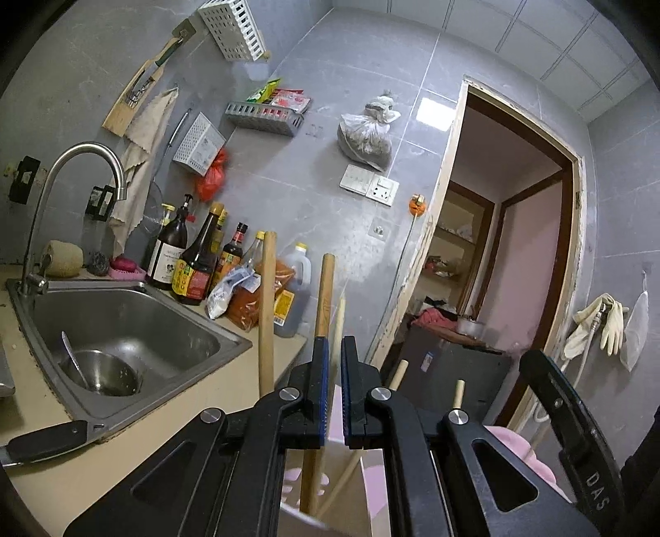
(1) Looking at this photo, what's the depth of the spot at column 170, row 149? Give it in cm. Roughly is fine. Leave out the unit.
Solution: 53
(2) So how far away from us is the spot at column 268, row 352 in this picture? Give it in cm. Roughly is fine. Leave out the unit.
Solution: 12
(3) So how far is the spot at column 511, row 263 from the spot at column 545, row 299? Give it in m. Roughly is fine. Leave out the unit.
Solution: 0.54
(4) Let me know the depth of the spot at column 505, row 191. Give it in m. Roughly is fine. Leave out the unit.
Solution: 1.77
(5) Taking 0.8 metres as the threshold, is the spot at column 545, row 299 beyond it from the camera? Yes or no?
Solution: yes
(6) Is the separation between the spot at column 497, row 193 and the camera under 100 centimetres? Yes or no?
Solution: no
